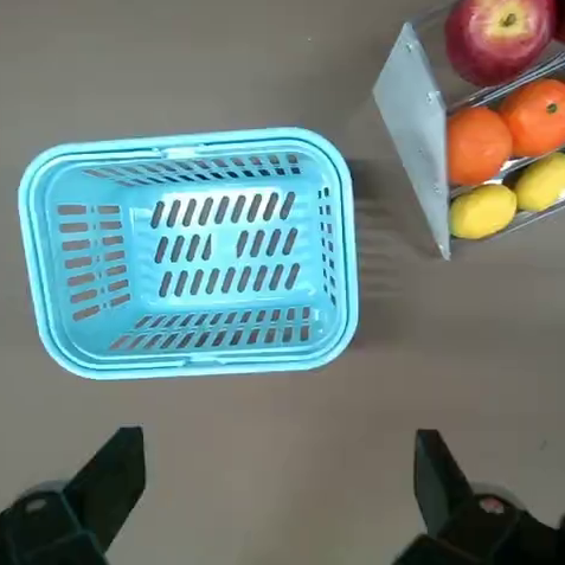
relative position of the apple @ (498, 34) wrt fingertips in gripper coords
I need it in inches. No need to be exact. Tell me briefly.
Move 6 in to the right, 8 in up and 8 in forward.
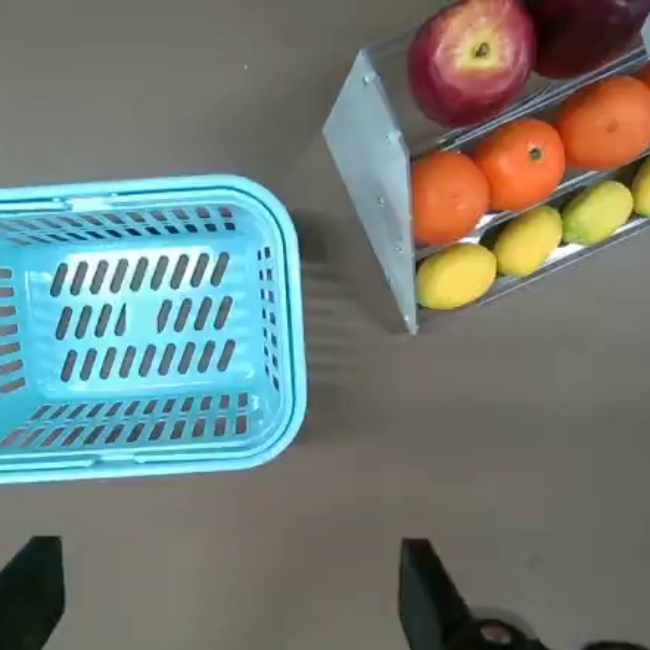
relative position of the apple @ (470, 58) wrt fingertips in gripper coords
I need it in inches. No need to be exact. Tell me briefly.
Move 5 in to the right, 8 in up and 9 in forward.
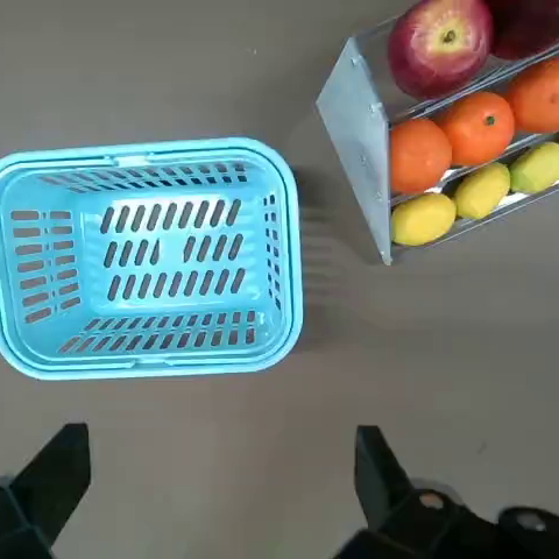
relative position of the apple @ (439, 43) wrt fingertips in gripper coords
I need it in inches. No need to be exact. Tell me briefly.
Move 6 in to the right, 8 in up and 9 in forward.
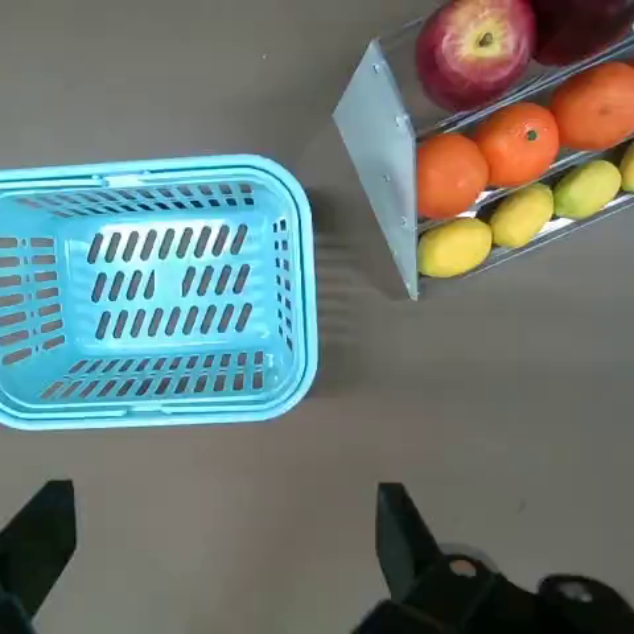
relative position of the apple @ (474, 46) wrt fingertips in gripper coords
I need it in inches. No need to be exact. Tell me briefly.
Move 6 in to the right, 8 in up and 9 in forward.
